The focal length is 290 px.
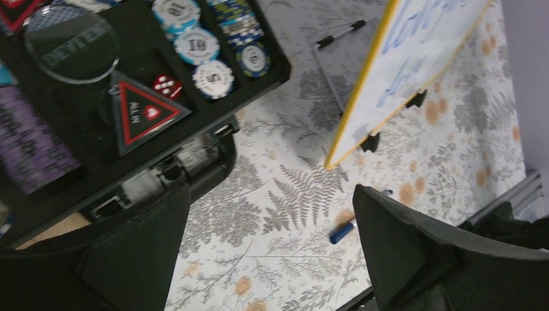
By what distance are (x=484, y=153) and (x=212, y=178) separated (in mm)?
636

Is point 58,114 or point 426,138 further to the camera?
point 426,138

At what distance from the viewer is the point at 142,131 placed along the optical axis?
0.807 ft

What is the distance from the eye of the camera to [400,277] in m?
0.093

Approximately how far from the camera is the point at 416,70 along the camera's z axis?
0.374 metres

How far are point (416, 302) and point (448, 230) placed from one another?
0.023m

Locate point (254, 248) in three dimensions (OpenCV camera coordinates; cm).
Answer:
(-2.4, 11.3, 35.0)

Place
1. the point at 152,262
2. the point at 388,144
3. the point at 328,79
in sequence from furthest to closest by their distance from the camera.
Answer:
the point at 388,144 → the point at 328,79 → the point at 152,262

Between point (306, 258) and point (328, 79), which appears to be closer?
point (306, 258)

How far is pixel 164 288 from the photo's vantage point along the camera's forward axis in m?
0.117

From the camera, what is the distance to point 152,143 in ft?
0.818

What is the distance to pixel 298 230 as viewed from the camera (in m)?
0.383

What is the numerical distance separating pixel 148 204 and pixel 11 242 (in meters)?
0.167

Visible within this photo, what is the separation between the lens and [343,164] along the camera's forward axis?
0.426 m

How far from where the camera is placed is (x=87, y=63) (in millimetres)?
220

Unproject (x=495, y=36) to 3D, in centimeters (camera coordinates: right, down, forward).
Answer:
(53.5, -28.9, 68.9)

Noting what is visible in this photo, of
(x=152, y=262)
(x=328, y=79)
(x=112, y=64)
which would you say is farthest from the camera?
(x=328, y=79)

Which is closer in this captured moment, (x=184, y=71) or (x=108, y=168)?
(x=108, y=168)

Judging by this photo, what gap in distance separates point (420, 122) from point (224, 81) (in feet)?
1.307

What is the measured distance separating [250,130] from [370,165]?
0.213m

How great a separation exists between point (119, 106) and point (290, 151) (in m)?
0.209

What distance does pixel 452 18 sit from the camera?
332 millimetres

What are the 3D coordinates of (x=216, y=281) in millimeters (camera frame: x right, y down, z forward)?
(-66, 142, 325)
